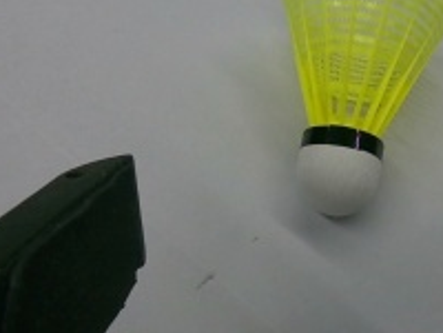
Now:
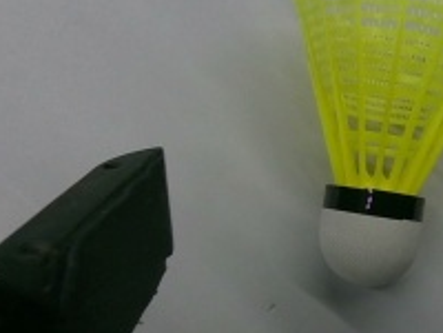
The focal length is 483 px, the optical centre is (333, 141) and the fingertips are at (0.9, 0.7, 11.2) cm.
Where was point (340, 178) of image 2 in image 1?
[312, 121]
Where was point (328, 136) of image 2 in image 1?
[305, 92]
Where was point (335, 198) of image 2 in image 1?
[309, 138]
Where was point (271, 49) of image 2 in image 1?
[268, 50]
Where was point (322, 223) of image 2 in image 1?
[298, 160]
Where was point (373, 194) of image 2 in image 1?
[338, 128]
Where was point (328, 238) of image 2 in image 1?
[302, 168]
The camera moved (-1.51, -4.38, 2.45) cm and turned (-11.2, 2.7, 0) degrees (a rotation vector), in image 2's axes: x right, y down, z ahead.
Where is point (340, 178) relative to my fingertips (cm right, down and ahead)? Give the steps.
Match in image 1: (312, 121)
Lens distortion: small
Without the rotation = (312, 121) rotated by (11.2, -2.7, 0) degrees = (288, 24)
Disparity in y = 24 - 178 = -154 px
Pixels from centre = 24 - 141 = -117 px
Depth = (focal length × move down - pixels from centre × move ahead) / disparity = (483 × (-4.38) - (-117) × 2.45) / (-154) = (-2115.54 - (-286.65)) / (-154) = -1828.89 / (-154) = 11.9 cm
Right of the camera = (x - centre x) × depth / focal length = (340 - 333) × 11.9 / 483 = 0.2 cm
Down from the camera = (y - centre y) × depth / focal length = (178 - 141) × 11.9 / 483 = 0.9 cm
From the fingertips = (right, down, depth) - fingertips = (0.2, 0.9, 11.9) - (0.9, 0.7, 11.2) = (-0.7, 0.2, 0.7) cm
Between the fingers? maybe
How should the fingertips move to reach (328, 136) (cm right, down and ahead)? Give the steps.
Match in image 1: (305, 92)
Lens distortion: small
Without the rotation = (305, 92) rotated by (11.2, -2.7, 0) degrees = (280, -7)
Disparity in y = -7 - 136 = -143 px
Pixels from centre = -7 - 141 = -148 px
Depth = (focal length × move down - pixels from centre × move ahead) / disparity = (483 × (-4.38) - (-148) × 2.45) / (-143) = (-2115.54 - (-362.6)) / (-143) = -1752.94 / (-143) = 12.3 cm
Right of the camera = (x - centre x) × depth / focal length = (328 - 333) × 12.3 / 483 = -0.1 cm
Down from the camera = (y - centre y) × depth / focal length = (136 - 141) × 12.3 / 483 = -0.1 cm
From the fingertips = (right, down, depth) - fingertips = (-0.1, -0.1, 12.3) - (0.9, 0.7, 11.2) = (-1.0, -0.8, 1.1) cm
Between the fingers? maybe
